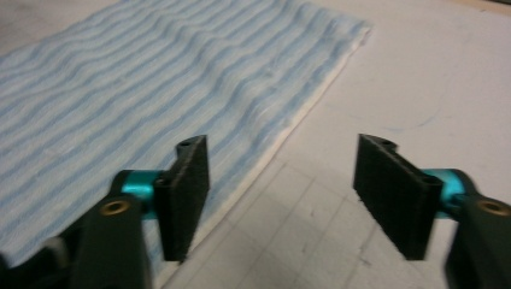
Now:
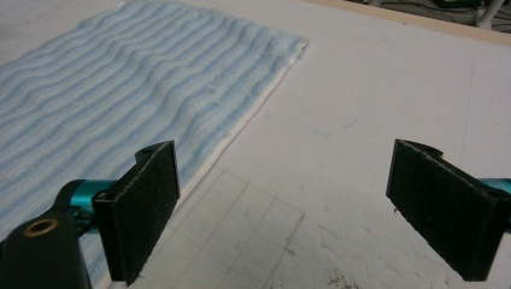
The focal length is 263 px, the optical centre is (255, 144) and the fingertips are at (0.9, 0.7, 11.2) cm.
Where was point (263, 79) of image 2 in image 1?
[324, 65]
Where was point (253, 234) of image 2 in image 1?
[322, 238]
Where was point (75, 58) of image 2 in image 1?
[121, 32]
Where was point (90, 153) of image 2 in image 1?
[142, 134]
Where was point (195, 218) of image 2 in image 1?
[256, 214]
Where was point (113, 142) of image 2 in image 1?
[165, 124]
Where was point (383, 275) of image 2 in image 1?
out of view
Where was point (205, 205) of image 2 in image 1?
[266, 200]
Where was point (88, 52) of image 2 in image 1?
[135, 26]
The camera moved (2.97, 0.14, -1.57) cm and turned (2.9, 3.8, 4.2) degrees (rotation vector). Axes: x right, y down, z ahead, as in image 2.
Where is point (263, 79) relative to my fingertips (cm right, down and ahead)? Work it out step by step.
Same point in image 1: (324, 65)
Lens distortion: small
Corrected for the turn = (324, 65) rotated by (-2.9, -3.8, -4.2) degrees = (300, 76)
Shift in x = 300 - 263 = 37 px
Pixels from centre = 300 - 255 = 45 px
Depth = (focal length * move right - pixels from centre * move ahead) / shift = (263 * 2.97 - 45 * (-1.57)) / 37 = (781.11 - (-70.65)) / 37 = 851.76 / 37 = 23.0 cm
Right of the camera = (x - centre x) * depth / focal length = (263 - 255) * 23.0 / 263 = 0.7 cm
Down from the camera = (y - centre y) * depth / focal length = (79 - 144) * 23.0 / 263 = -5.7 cm
Offset = (right, down, depth) - fingertips = (0.7, -5.7, 23.0) - (0.9, 0.7, 11.2) = (-0.2, -6.4, 11.8) cm
Would the fingertips close on that exact spot? no
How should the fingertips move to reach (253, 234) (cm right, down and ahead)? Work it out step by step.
Same point in image 1: (322, 238)
Lens distortion: small
Corrected for the turn = (322, 238) rotated by (-2.9, -3.8, -4.2) degrees = (312, 247)
Shift in x = 312 - 253 = 59 px
Pixels from centre = 312 - 255 = 57 px
Depth = (focal length * move right - pixels from centre * move ahead) / shift = (263 * 2.97 - 57 * (-1.57)) / 59 = (781.11 - (-89.49)) / 59 = 870.6 / 59 = 14.8 cm
Right of the camera = (x - centre x) * depth / focal length = (253 - 255) * 14.8 / 263 = -0.1 cm
Down from the camera = (y - centre y) * depth / focal length = (234 - 144) * 14.8 / 263 = 5.1 cm
Offset = (right, down, depth) - fingertips = (-0.1, 5.1, 14.8) - (0.9, 0.7, 11.2) = (-1.0, 4.4, 3.6) cm
Would the fingertips close on that exact spot? no
